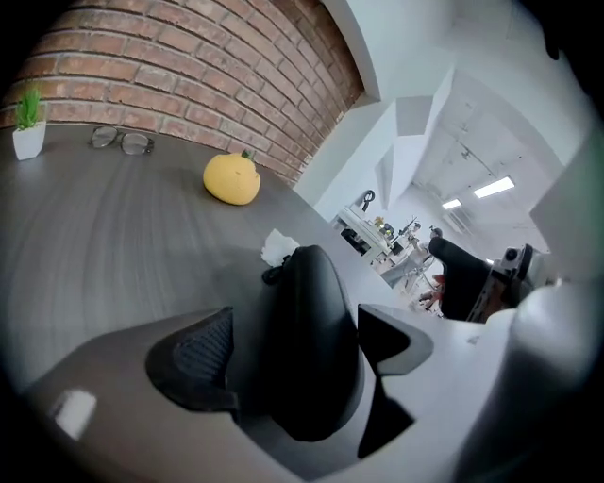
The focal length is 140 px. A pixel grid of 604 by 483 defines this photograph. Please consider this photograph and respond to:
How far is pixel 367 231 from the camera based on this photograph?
111.5cm

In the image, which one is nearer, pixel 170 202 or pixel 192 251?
pixel 192 251

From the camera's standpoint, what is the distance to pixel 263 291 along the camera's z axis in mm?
144

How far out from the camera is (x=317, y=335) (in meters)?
0.091

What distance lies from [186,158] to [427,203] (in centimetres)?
672.4

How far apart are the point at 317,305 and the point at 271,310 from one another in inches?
2.10

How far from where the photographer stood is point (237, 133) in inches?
16.54

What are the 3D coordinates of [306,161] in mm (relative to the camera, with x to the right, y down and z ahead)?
(47, -448, 763)

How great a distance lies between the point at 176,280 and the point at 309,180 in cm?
81.4

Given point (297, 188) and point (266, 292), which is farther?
point (297, 188)

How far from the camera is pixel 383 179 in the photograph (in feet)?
6.737

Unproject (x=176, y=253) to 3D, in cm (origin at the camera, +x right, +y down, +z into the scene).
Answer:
(-11.4, 1.3, 11.0)

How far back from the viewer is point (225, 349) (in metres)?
0.086

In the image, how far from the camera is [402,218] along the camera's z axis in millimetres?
4876

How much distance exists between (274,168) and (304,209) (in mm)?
351

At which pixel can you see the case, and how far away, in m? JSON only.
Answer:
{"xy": [309, 321], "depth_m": 0.098}

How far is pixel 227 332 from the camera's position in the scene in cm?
9.3

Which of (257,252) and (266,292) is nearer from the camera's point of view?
(266,292)

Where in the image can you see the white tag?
(279,247)
